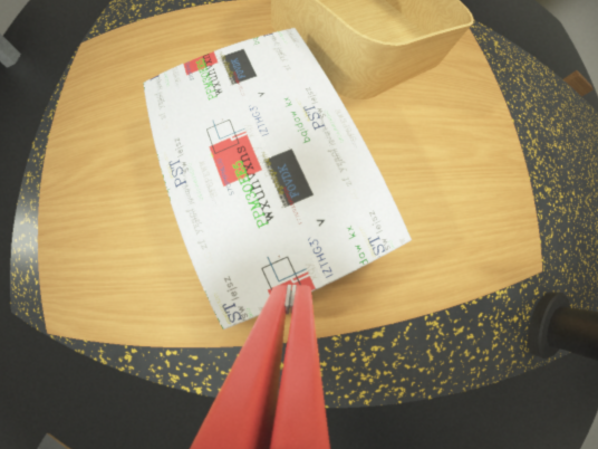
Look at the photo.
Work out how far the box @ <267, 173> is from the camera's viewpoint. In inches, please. About 6.5 inches.
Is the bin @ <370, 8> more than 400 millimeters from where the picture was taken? No.
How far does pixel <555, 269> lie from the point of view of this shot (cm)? About 22.6 centimeters.
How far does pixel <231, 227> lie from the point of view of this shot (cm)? About 15.9 centimeters.
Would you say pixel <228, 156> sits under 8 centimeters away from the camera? No.
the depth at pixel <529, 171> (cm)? About 23.8 centimeters.
